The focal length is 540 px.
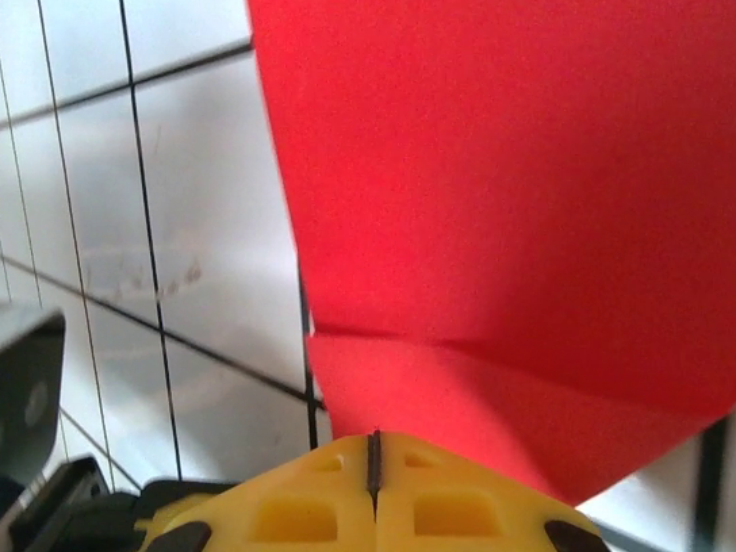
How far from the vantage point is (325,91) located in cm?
12.7

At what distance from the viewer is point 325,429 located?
6.09 inches

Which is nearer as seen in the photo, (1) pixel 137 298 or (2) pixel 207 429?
(2) pixel 207 429

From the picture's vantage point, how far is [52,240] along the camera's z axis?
1.048 feet

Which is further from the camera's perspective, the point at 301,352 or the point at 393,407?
the point at 301,352

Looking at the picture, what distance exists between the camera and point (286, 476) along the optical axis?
75mm

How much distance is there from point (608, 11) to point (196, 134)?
0.133 meters

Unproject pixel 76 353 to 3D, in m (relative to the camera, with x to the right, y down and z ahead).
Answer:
(-0.181, 0.048, 0.329)

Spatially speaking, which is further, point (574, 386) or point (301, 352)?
point (301, 352)

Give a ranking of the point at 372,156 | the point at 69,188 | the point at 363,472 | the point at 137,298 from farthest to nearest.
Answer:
1. the point at 69,188
2. the point at 137,298
3. the point at 372,156
4. the point at 363,472

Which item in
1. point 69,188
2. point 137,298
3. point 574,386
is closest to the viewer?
point 574,386

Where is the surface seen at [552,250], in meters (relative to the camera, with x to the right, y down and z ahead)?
(0.032, -0.004, 0.094)

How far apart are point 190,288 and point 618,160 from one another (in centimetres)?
15.9

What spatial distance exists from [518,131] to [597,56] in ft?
0.056

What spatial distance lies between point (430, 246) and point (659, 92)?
0.165 ft

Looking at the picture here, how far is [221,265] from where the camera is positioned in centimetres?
18.0

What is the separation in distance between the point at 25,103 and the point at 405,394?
1.014 ft

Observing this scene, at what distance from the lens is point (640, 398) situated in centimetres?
8.8

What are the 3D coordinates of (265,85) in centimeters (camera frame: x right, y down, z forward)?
(-2.8, -5.1, 14.3)

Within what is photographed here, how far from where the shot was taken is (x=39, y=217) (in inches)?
13.01

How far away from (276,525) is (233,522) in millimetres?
10

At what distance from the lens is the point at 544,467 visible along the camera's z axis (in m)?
0.102

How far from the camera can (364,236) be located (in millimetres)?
126
